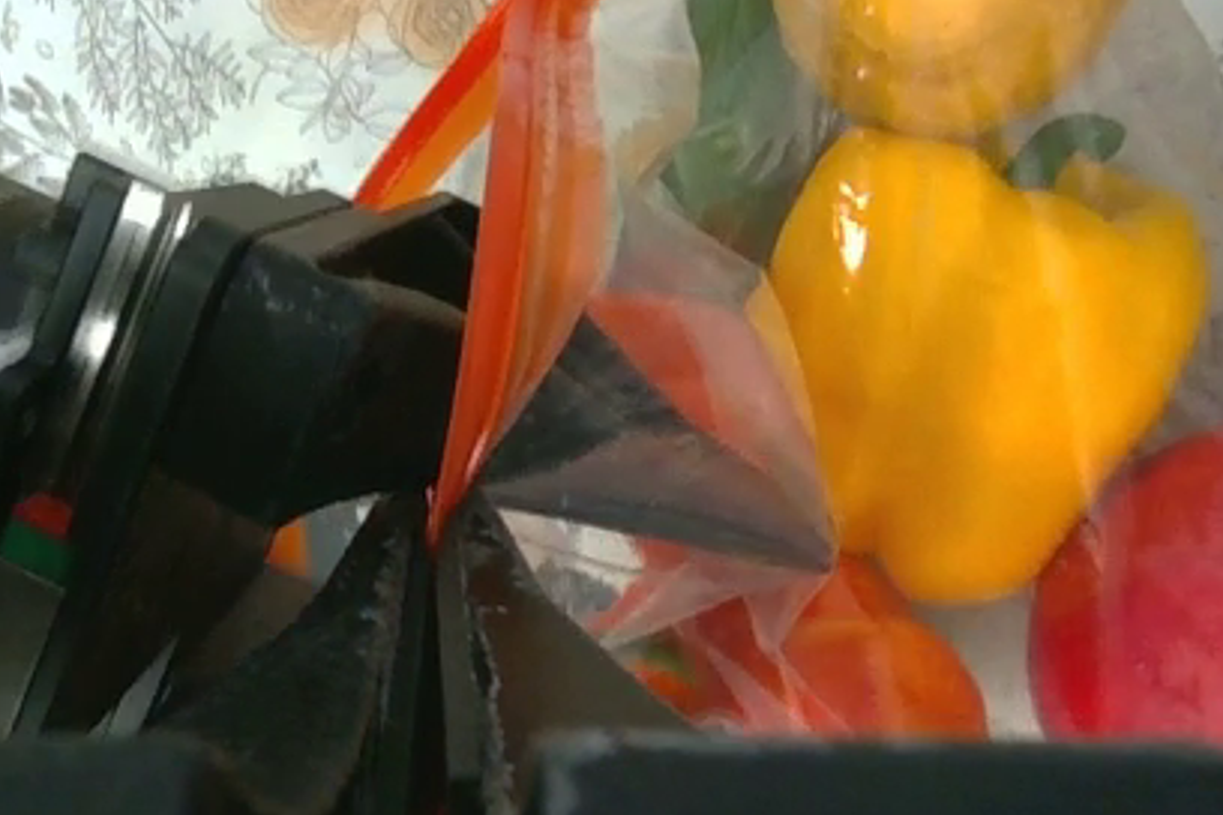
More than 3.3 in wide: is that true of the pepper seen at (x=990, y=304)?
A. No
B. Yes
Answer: A.
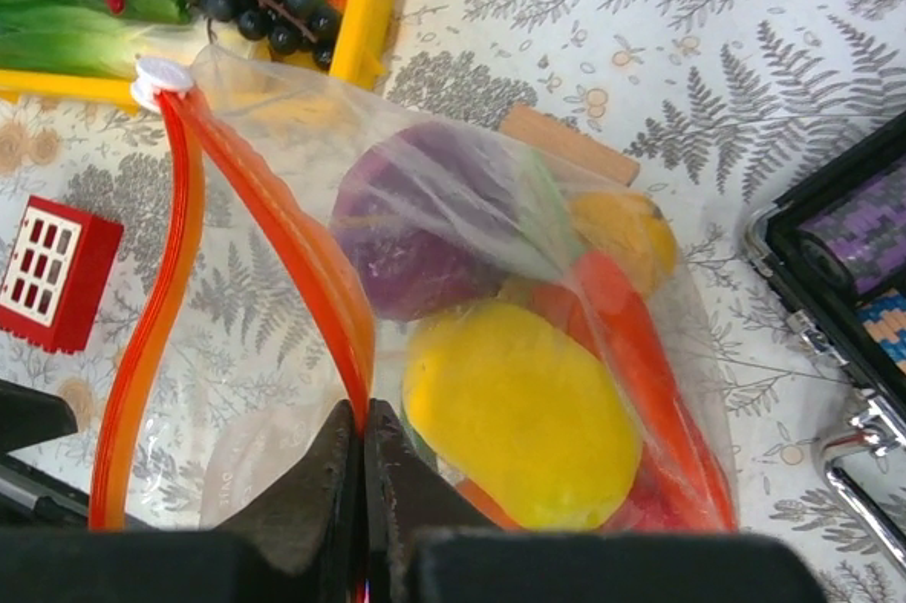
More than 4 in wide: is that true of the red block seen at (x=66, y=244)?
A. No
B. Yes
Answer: A.
